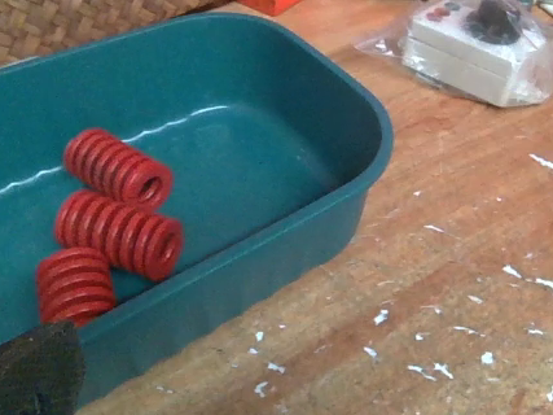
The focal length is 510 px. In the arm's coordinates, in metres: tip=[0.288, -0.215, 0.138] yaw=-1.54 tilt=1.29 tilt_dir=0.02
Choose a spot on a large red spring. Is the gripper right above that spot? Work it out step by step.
Large red spring: at (106, 164)
Going straight down, the gripper lands: below the picture
Error right in the picture: about -0.106 m
Error up in the picture: about 0.141 m
Picture right, in the arm's axes = (cos(yaw), sin(yaw)) = (cos(-1.54), sin(-1.54)) = (0.031, -1.000)
Picture up, in the arm's axes = (-sin(yaw), cos(yaw)) = (1.000, 0.031)
Move = error right * picture right + error up * picture up = -0.106 * (0.031, -1.000) + 0.141 * (1.000, 0.031) = (0.138, 0.110) m
New position = tip + move = (0.288, -0.215) + (0.138, 0.110) = (0.426, -0.105) m
Length of the move = sqrt(0.138^2 + 0.110^2) = 0.176 m
Lined up (within 0.02 m)? 0.176 >= 0.02, so no
